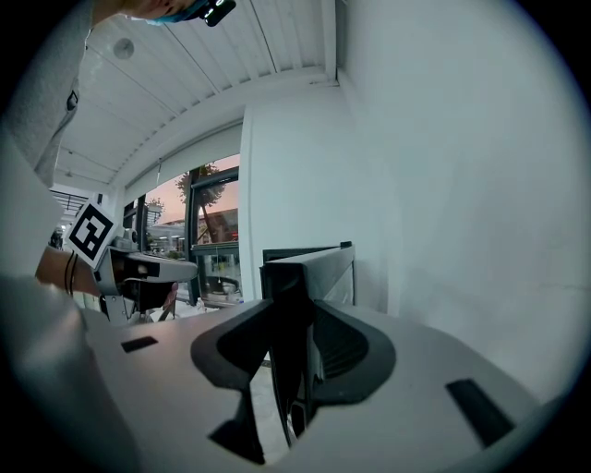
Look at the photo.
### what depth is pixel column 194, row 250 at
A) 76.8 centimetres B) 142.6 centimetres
B

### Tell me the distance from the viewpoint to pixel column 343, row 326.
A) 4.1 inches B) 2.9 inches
B

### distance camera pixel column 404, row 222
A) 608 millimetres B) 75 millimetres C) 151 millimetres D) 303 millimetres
A

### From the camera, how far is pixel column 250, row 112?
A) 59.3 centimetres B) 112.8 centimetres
B

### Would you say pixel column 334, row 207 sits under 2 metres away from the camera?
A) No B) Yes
B

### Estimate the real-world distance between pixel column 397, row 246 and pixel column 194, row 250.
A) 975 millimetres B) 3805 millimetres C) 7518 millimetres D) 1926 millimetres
D

